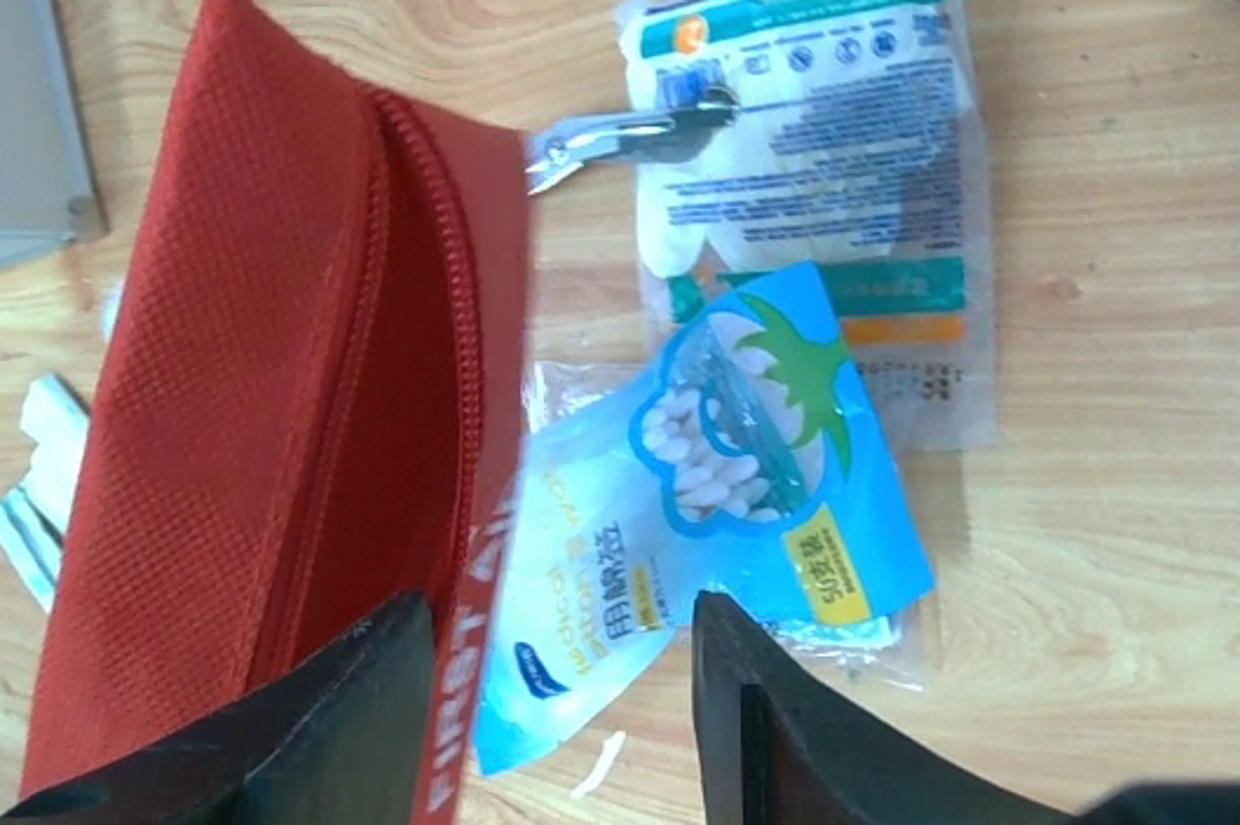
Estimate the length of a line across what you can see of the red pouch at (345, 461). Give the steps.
Physical size ≈ 5.8 cm
Edge pixels: (93, 411), (507, 494)
Size in pixels = √((507 − 93)² + (494 − 411)²) = 422 px
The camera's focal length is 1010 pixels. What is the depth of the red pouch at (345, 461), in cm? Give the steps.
Depth = focal length × physical size ÷ size in pixels = 1010 × 5.8 ÷ 422 = 13.9 cm
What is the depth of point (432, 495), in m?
0.15
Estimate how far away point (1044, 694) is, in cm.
26.3
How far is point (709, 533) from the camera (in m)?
0.25
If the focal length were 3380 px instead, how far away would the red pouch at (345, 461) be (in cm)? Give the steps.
Depth = focal length × physical size ÷ size in pixels = 3380 × 5.8 ÷ 422 = 46.5 cm
